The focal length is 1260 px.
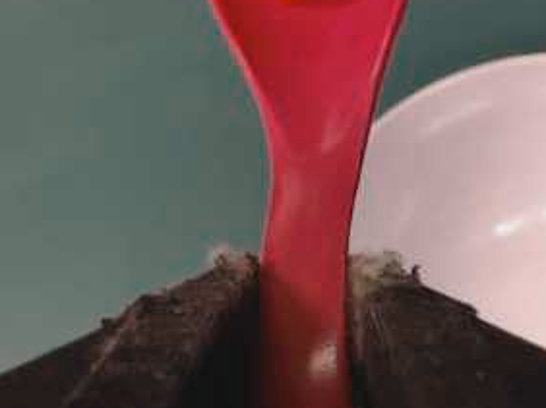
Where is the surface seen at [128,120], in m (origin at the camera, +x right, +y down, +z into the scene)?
(-0.058, -0.034, 0.512)

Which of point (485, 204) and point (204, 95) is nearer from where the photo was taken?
point (485, 204)

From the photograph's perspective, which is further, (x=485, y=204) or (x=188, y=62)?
(x=188, y=62)

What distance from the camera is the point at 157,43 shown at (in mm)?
524

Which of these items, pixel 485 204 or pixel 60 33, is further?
pixel 60 33

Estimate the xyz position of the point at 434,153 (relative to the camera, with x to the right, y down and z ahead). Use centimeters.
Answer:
(5.3, -1.7, 41.5)

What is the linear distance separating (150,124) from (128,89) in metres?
0.021

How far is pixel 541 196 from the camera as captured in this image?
42.4 cm

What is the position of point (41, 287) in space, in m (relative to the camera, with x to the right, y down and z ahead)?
(-0.090, 0.032, 0.492)

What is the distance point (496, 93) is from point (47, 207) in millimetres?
196

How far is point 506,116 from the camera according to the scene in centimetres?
41.0

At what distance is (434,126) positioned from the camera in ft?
1.343

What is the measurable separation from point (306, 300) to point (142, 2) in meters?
0.392

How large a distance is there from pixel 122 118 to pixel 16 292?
8.2cm

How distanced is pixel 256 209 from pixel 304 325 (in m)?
0.317

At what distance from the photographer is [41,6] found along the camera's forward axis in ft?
1.811

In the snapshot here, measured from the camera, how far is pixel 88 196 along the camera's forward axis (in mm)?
503

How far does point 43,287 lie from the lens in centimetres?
49.2

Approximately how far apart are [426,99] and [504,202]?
50 mm

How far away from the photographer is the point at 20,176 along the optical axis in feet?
1.697

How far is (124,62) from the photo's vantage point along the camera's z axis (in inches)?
20.69
